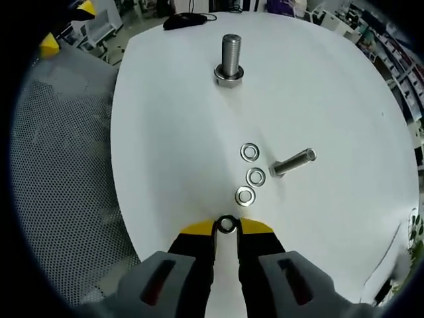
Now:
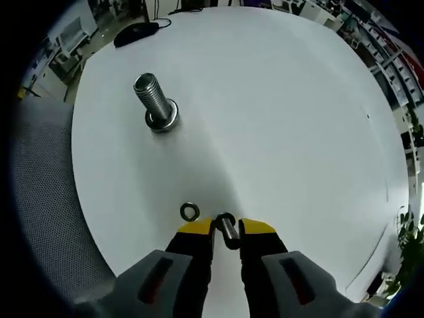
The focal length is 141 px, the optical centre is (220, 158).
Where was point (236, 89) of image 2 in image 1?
[281, 70]
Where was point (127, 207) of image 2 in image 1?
[179, 147]
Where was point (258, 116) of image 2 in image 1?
[299, 91]
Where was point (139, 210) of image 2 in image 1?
[193, 149]
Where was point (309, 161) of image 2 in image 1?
[339, 130]
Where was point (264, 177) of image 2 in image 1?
[308, 133]
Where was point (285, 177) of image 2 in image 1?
[324, 137]
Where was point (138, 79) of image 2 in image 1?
[224, 36]
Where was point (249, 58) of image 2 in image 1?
[287, 53]
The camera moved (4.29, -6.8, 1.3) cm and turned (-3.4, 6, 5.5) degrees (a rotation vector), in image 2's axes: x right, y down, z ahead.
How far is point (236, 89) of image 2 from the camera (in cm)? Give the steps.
Same point in image 1: (281, 70)
Lens distortion: too large to triangulate
Depth by eye ~ 15.7 cm
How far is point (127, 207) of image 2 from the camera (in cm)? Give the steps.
Same point in image 1: (179, 147)
Lens distortion: too large to triangulate
Depth by eye ~ 12.2 cm
